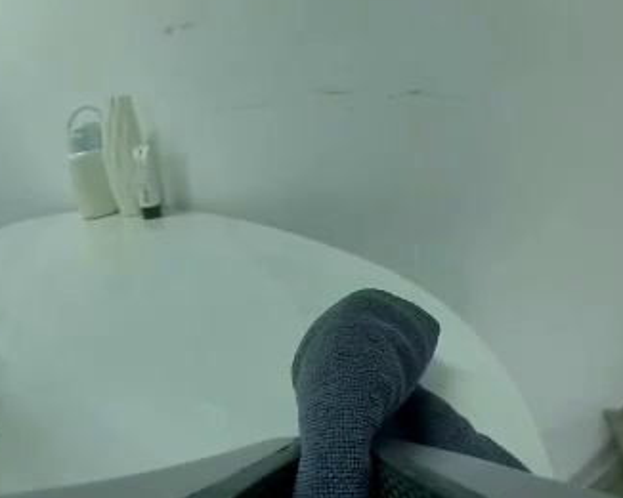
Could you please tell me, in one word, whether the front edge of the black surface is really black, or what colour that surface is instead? White
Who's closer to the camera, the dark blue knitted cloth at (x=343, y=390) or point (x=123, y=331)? the dark blue knitted cloth at (x=343, y=390)
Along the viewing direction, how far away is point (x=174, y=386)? 14.3 cm
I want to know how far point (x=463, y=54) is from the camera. 31.8 cm
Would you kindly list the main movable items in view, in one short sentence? I can see a dark grey-blue cloth, a pale bottle with a loop on top, a tall pale wavy object and a small tube with a dark cap.
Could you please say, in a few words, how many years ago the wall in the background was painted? Can't tell from the photo.
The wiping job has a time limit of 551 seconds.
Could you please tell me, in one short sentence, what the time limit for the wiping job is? The time limit is 551 seconds.
